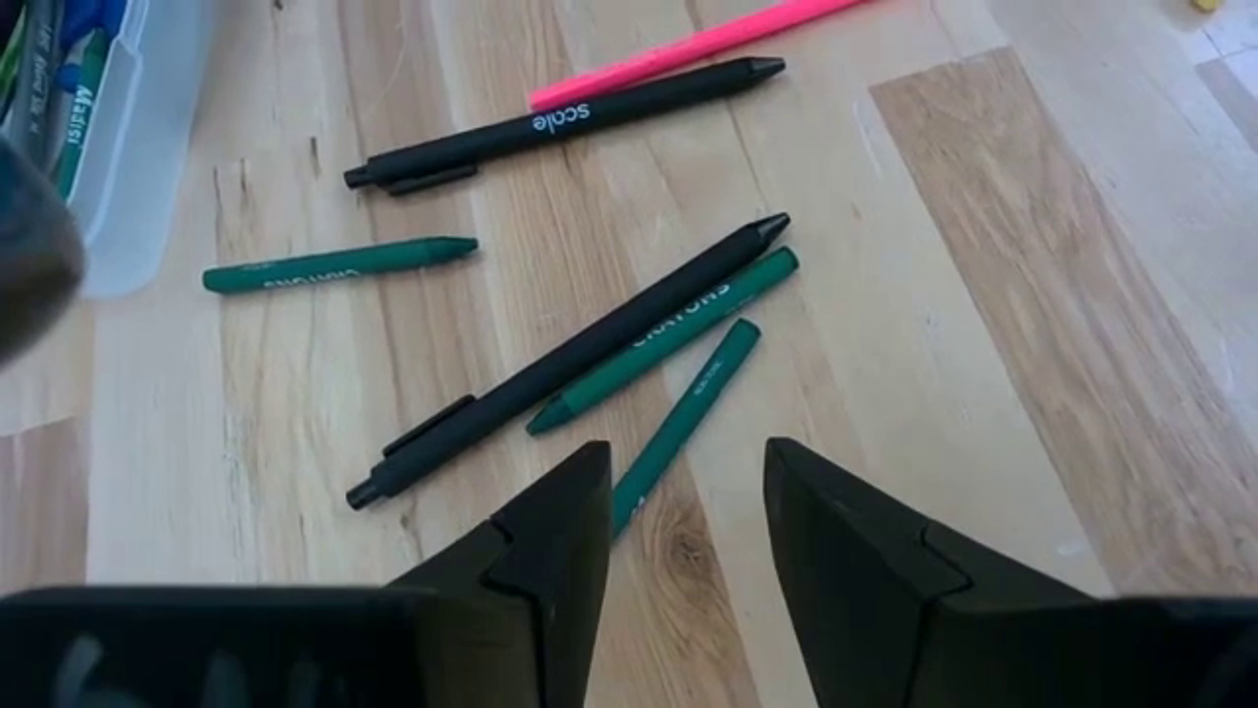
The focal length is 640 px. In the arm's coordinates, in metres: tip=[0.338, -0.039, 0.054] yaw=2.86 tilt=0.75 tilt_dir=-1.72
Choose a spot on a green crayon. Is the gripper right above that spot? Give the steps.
Green crayon: at (679, 331)
Going straight down, the gripper lands at: (703, 522)
Gap right in the picture ≈ -0.004 m
Gap up in the picture ≈ 0.051 m
Picture right, in the arm's axes = (cos(yaw), sin(yaw)) = (cos(2.86), sin(2.86)) = (-0.961, 0.278)
Picture up, in the arm's axes = (-sin(yaw), cos(yaw)) = (-0.278, -0.961)
Move = gap right × picture right + gap up × picture up = -0.004 × (-0.961, 0.278) + 0.051 × (-0.278, -0.961) = (-0.010, -0.050) m
Goal = tip + move = (0.338, -0.039) + (-0.010, -0.050) = (0.328, -0.089) m
Distance to move = √((-0.010)² + (-0.050)²) = 0.051 m
Lined up (within 0.02 m)? 0.051 ≥ 0.02, so no
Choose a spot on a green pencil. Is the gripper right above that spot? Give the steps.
Green pencil: at (425, 252)
Going straight down, the gripper lands at: (703, 522)
Gap right in the picture ≈ -0.080 m
Gap up in the picture ≈ 0.081 m
Picture right, in the arm's axes = (cos(yaw), sin(yaw)) = (cos(2.86), sin(2.86)) = (-0.961, 0.278)
Picture up, in the arm's axes = (-sin(yaw), cos(yaw)) = (-0.278, -0.961)
Move = gap right × picture right + gap up × picture up = -0.080 × (-0.961, 0.278) + 0.081 × (-0.278, -0.961) = (0.054, -0.100) m
Goal = tip + move = (0.338, -0.039) + (0.054, -0.100) = (0.392, -0.139) m
Distance to move = √(0.054² + (-0.100)²) = 0.114 m
Lined up (within 0.02 m)? 0.114 ≥ 0.02, so no
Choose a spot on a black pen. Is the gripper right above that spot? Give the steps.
Black pen: at (443, 160)
Going straight down, the gripper lands at: (703, 522)
Gap right in the picture ≈ -0.076 m
Gap up in the picture ≈ 0.113 m
Picture right, in the arm's axes = (cos(yaw), sin(yaw)) = (cos(2.86), sin(2.86)) = (-0.961, 0.278)
Picture up, in the arm's axes = (-sin(yaw), cos(yaw)) = (-0.278, -0.961)
Move = gap right × picture right + gap up × picture up = -0.076 × (-0.961, 0.278) + 0.113 × (-0.278, -0.961) = (0.042, -0.130) m
Goal = tip + move = (0.338, -0.039) + (0.042, -0.130) = (0.380, -0.169) m
Distance to move = √(0.042² + (-0.130)²) = 0.137 m
Lined up (within 0.02 m)? 0.137 ≥ 0.02, so no
